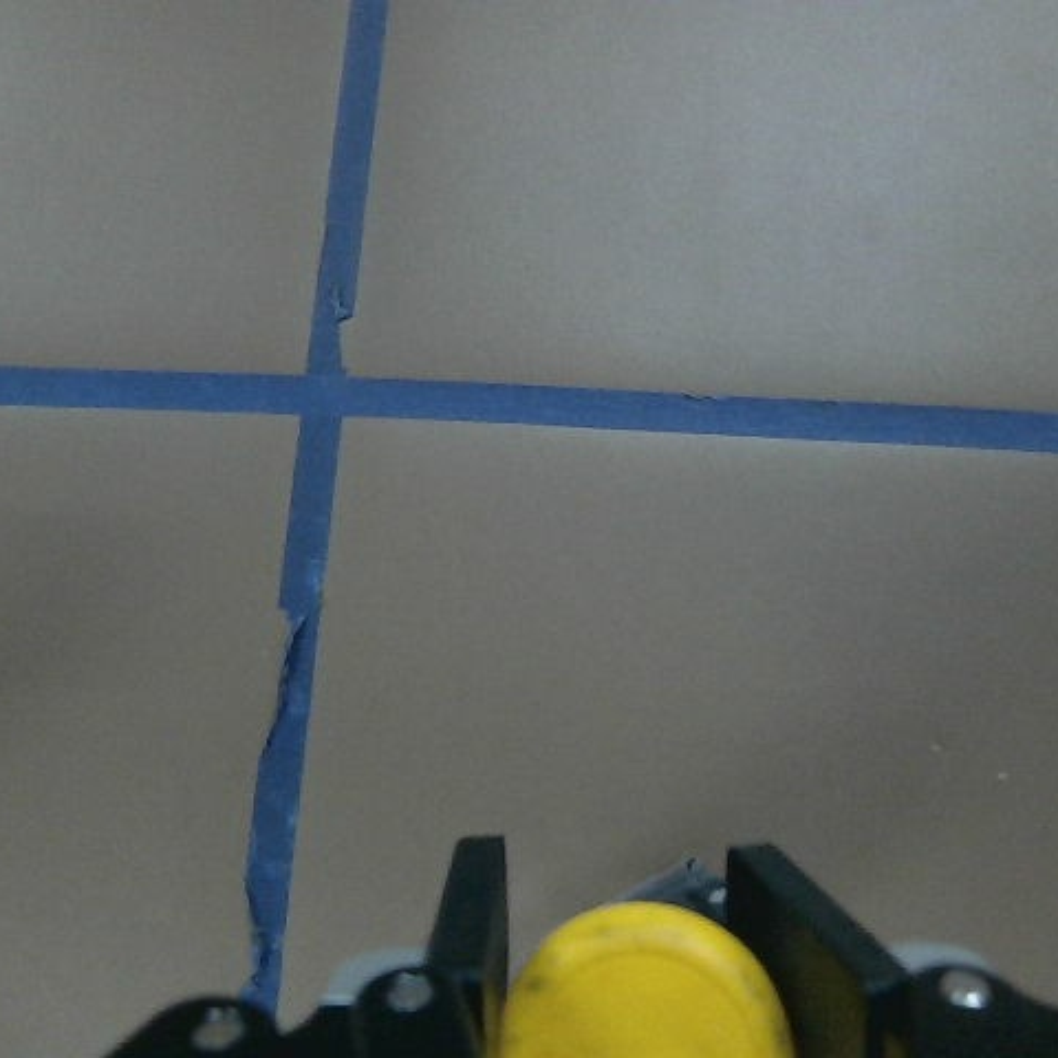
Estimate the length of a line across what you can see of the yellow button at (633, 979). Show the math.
Actual size ≈ 3.2 cm
Edges: (519, 979), (768, 979)
Apparent size = 768 - 519 = 249 px
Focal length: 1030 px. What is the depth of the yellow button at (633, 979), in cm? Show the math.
Distance = focal length * actual size / apparent size = 1030 * 3.2 / 249 = 13.2 cm
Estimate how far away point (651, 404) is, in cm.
24.1
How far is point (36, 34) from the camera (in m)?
0.266
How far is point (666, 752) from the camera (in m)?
0.224
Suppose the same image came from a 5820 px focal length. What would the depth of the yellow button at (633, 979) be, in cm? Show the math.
Distance = focal length * actual size / apparent size = 5820 * 3.2 / 249 = 74.8 cm
